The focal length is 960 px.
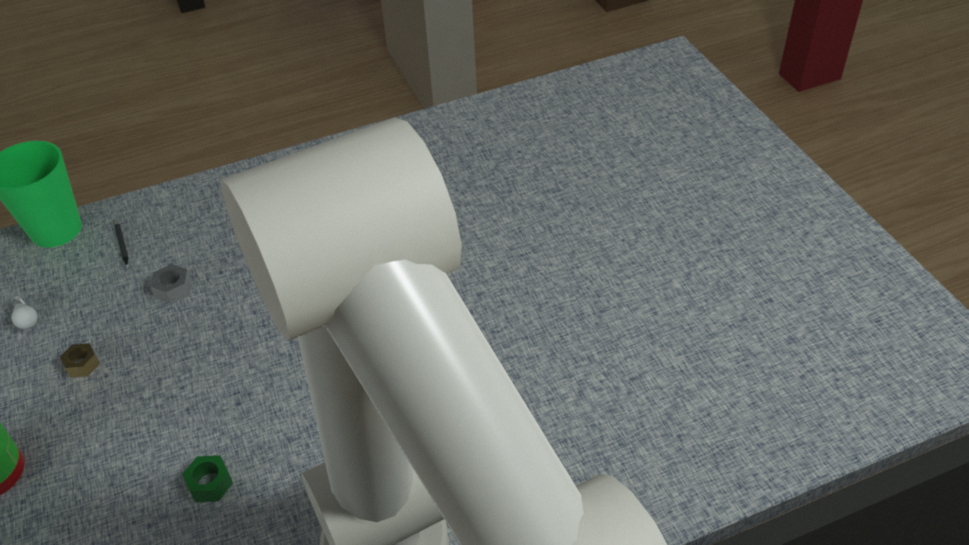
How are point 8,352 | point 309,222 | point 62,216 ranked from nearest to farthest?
point 309,222 < point 8,352 < point 62,216

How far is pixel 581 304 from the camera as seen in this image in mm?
1060

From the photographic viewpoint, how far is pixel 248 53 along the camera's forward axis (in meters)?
3.10

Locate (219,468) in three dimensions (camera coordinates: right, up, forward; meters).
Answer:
(-0.251, -0.187, 0.908)

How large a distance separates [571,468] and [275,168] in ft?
1.81

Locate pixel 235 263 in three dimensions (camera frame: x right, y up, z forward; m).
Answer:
(-0.293, 0.011, 1.126)

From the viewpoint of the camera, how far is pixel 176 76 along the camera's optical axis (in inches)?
118.89

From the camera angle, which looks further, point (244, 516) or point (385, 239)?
point (244, 516)

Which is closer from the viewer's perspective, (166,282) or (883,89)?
(166,282)

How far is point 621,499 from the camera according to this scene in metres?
0.48

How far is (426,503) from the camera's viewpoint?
30.07 inches

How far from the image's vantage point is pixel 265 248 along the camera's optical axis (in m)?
0.43

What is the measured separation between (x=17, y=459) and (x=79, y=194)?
74.23 inches

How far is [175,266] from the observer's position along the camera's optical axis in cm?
109.7

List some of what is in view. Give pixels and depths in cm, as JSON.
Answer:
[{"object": "cup", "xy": [42, 198], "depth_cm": 109.6}]

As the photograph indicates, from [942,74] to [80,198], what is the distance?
99.61 inches

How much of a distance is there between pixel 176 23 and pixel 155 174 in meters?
0.79

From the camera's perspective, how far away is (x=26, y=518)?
903 millimetres
